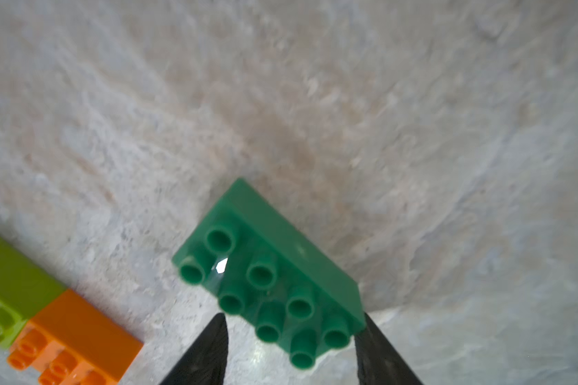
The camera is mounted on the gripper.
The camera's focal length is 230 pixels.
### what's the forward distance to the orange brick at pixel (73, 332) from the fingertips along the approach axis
0.8 centimetres.

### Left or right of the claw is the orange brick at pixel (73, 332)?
Left.

